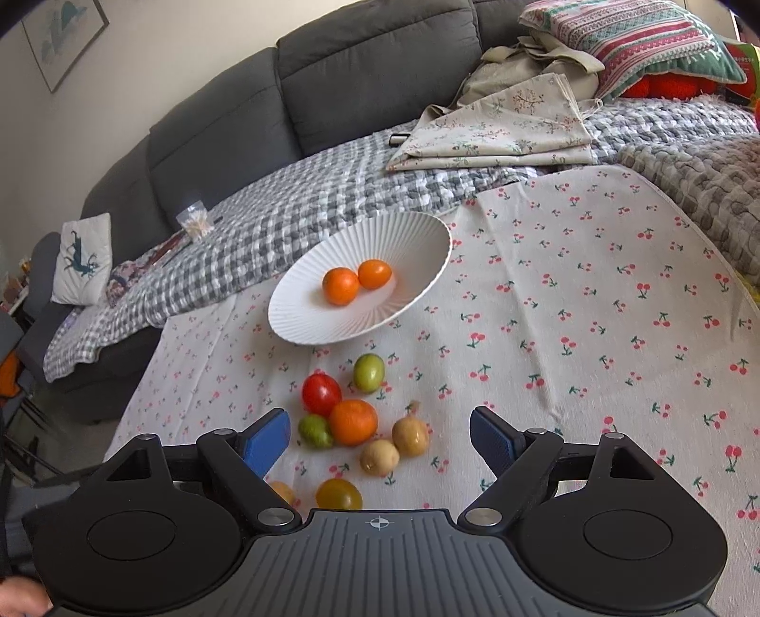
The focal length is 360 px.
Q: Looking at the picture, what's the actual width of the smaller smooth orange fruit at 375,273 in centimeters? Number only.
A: 3.6
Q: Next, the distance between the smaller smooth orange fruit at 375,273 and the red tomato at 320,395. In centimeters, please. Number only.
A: 15.7
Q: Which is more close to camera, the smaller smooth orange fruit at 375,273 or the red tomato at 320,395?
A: red tomato
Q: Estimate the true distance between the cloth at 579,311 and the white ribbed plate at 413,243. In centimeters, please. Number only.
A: 20.2
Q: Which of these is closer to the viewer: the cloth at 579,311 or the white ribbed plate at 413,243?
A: cloth
